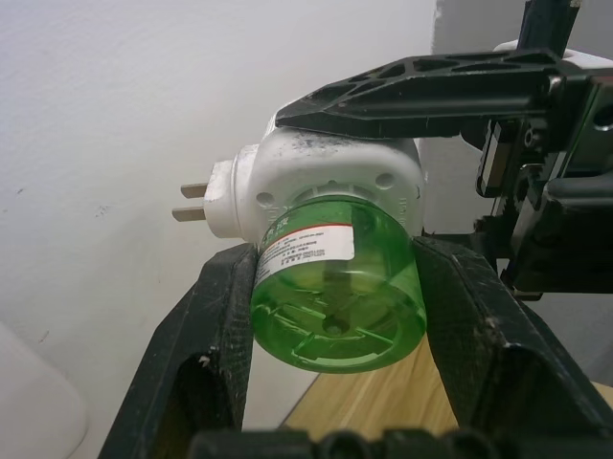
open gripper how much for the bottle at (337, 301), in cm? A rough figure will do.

I'd say 4 centimetres.

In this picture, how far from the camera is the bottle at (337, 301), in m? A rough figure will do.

Roughly 0.09 metres.

